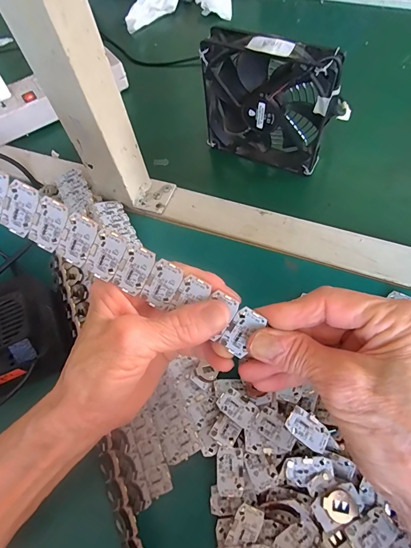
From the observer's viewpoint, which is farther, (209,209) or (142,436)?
(209,209)

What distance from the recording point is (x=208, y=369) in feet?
0.865

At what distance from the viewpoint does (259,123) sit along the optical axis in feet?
1.104

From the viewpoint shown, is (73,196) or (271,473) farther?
(73,196)

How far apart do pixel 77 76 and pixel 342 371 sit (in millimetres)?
245

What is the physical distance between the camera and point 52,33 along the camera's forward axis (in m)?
0.210

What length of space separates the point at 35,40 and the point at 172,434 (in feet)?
0.912

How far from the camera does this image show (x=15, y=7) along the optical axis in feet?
0.676

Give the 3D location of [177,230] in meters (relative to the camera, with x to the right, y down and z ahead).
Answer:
(-0.028, -0.043, 0.344)

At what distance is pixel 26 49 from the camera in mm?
231

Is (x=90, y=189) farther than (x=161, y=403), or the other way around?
(x=90, y=189)

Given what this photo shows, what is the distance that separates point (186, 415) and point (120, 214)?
20.4cm

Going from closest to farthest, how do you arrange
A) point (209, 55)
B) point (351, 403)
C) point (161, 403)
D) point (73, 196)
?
point (351, 403), point (161, 403), point (209, 55), point (73, 196)

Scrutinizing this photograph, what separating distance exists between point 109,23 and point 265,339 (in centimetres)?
74.8

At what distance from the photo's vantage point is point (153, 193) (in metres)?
0.360

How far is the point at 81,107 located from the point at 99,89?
0.064 ft

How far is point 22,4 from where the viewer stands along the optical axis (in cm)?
20.1

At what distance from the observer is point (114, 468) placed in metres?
0.233

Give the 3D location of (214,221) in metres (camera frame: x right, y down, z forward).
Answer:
(0.009, -0.052, 0.341)

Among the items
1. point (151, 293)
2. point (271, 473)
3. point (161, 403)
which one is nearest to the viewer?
point (151, 293)

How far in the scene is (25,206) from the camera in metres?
0.189

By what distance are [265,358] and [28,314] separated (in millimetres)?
179

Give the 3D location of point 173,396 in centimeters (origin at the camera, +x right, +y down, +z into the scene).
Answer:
(-2.3, 8.8, 24.7)
